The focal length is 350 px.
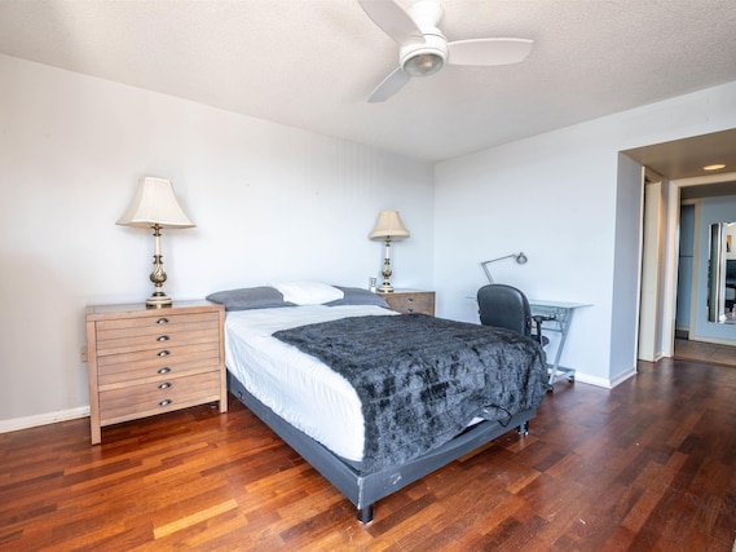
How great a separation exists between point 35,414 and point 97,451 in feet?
2.42

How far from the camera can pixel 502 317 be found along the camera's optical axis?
292 cm

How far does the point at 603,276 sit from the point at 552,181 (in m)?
1.03

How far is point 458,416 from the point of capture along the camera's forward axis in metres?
1.65

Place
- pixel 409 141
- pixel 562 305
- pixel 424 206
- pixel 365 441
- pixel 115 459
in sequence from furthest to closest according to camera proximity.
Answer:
pixel 424 206 → pixel 409 141 → pixel 562 305 → pixel 115 459 → pixel 365 441

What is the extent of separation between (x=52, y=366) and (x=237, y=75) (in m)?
2.39

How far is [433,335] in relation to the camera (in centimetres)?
207

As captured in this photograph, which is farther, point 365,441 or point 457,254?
point 457,254

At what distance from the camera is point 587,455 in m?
2.06

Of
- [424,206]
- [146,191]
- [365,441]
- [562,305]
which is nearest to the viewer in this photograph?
[365,441]

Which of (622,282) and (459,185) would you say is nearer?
(622,282)

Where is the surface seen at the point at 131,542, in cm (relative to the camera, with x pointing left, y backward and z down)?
(92, -132, 104)

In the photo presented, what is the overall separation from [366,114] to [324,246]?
134cm

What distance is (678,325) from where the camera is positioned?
5.60 metres

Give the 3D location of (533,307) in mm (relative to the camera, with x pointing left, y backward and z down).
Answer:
(-1569, -3417, 296)

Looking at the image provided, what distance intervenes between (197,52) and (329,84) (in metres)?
0.89

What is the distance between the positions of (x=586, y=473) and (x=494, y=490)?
551 millimetres

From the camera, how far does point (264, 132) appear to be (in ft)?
10.5

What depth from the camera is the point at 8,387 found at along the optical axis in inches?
85.7

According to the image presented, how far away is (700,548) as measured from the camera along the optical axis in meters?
1.41

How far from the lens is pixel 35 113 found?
2228 millimetres

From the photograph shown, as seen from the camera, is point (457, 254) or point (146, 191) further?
point (457, 254)

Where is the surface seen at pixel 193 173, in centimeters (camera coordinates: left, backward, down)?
(145, -284, -84)
